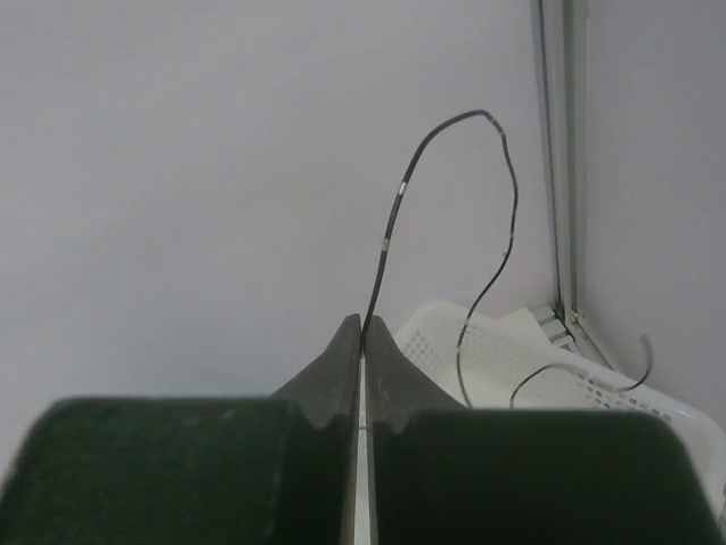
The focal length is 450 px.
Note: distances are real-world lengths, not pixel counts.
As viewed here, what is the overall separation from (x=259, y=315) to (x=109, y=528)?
519mm

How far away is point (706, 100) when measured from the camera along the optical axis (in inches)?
10.95

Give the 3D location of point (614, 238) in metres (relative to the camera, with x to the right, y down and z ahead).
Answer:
(0.271, -0.036, 0.475)

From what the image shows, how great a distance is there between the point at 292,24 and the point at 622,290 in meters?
0.444

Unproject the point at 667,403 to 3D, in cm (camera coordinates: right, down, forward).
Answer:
(29.6, 12.7, 42.5)

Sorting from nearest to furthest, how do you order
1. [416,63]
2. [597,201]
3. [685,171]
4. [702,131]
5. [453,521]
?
[453,521]
[702,131]
[685,171]
[416,63]
[597,201]

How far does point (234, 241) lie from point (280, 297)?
100 mm

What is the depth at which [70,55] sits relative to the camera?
1.008ft

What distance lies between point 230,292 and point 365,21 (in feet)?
1.005

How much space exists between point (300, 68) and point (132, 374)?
0.426m

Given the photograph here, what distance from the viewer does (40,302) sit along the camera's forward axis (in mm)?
443

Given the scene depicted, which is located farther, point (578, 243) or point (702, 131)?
point (578, 243)

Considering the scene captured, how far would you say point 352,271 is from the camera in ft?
1.720

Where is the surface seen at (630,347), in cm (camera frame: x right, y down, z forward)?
(33.8, 9.4, 55.3)

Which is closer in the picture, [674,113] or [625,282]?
[674,113]

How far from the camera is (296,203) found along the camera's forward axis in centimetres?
43.9

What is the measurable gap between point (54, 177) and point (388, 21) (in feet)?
0.972

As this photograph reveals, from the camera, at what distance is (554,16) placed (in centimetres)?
35.9

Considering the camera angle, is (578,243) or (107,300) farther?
(578,243)

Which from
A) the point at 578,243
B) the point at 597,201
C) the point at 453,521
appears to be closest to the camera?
the point at 453,521

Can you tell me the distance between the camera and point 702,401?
1.464 feet

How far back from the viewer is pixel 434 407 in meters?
0.076

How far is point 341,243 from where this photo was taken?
490mm
